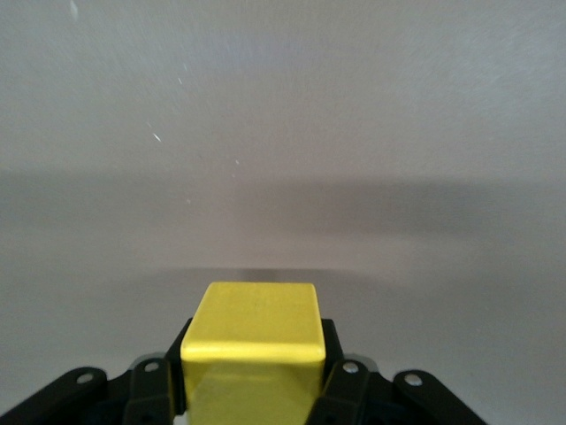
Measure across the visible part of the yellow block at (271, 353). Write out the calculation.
Actual span ≈ 5.1 cm
Edges: (180, 353), (325, 353)
Span in pixels = 325 - 180 = 145 px
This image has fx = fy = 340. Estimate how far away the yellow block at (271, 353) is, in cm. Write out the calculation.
Depth = focal length × actual span / span in pixels = 340 × 5.1 / 145 = 12.0 cm
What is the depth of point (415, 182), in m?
0.186
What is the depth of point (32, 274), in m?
0.195
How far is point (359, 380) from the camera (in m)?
0.108
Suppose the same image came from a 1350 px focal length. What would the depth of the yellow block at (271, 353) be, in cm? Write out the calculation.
Depth = focal length × actual span / span in pixels = 1350 × 5.1 / 145 = 47.5 cm
